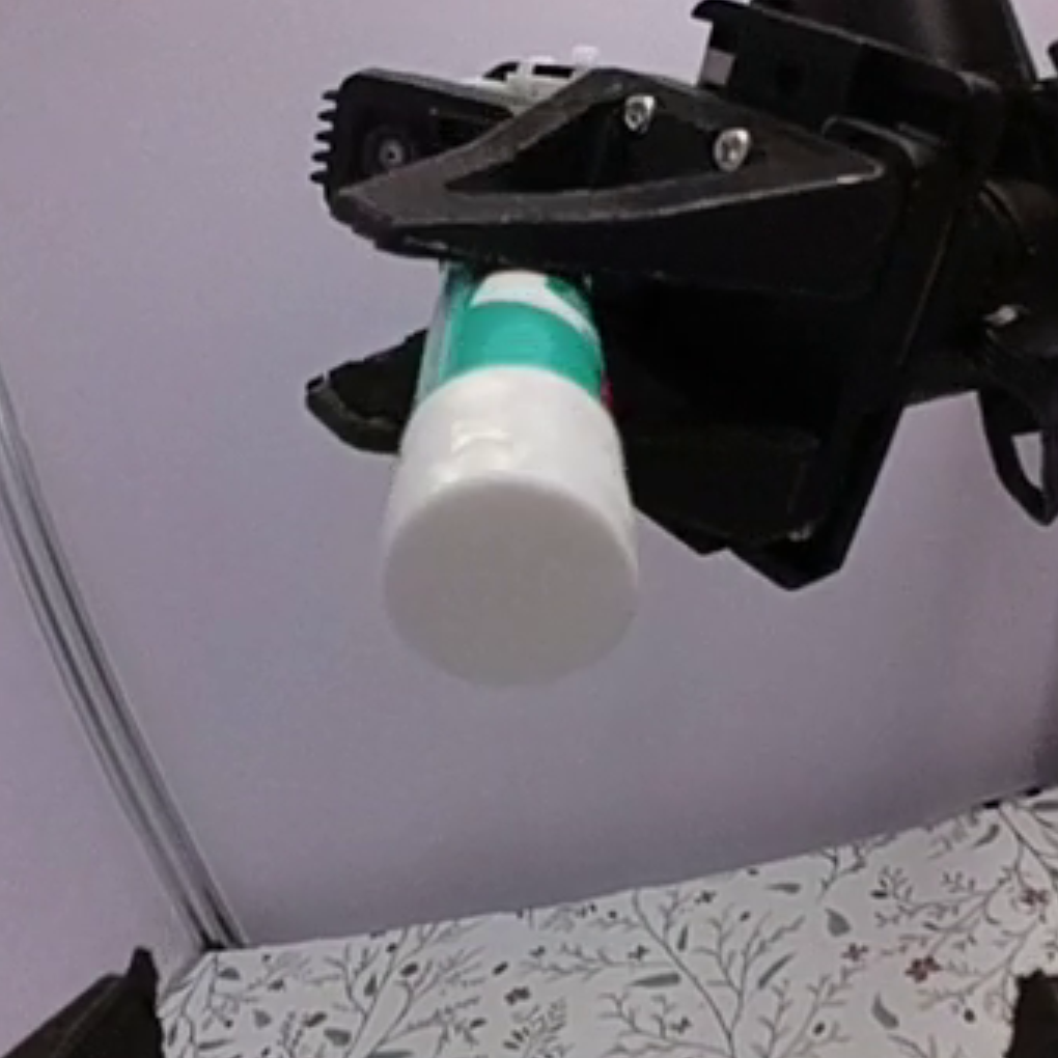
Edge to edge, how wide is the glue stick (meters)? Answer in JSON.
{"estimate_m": 0.021}

